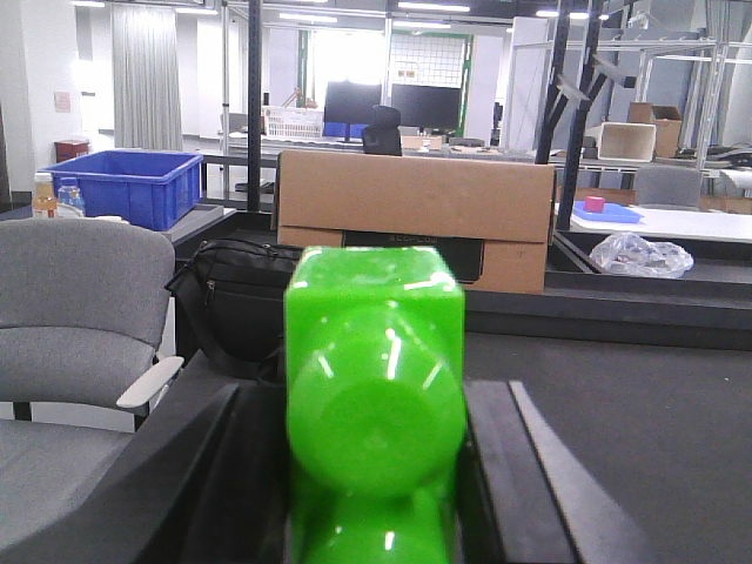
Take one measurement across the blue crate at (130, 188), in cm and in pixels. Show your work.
True span ≈ 41.1 cm
Opposite edges: (54, 185), (199, 192)
Span in pixels = √((199 − 54)² + (192 − 185)²) = 145 px
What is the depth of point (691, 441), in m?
0.701
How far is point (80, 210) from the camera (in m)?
1.395
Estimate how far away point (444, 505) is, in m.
0.089
